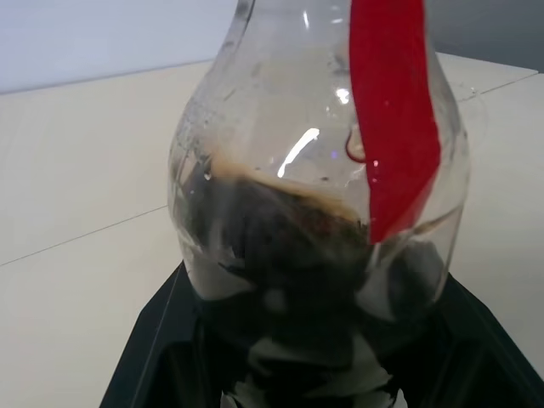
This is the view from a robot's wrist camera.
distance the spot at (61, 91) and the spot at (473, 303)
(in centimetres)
Somewhere around 55.8 cm.
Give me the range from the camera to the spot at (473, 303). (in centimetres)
7.7 cm.
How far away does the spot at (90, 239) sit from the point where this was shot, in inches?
Around 8.7 in.
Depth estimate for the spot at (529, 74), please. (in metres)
The depth is 0.498 m.
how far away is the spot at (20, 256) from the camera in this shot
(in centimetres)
That's 20.8 cm.
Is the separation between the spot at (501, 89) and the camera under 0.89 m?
yes
